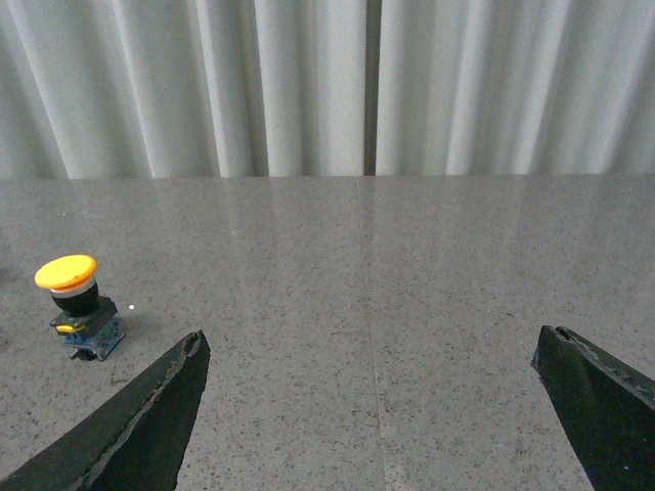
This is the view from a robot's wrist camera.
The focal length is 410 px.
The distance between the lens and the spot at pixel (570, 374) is 87 mm.
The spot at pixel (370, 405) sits 274 mm from the camera.
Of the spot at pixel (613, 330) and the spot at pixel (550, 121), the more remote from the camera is the spot at pixel (550, 121).
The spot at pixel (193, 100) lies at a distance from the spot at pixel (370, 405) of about 568 mm.
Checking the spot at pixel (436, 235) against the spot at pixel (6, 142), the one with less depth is the spot at pixel (436, 235).
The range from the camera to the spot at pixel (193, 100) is 652 mm.
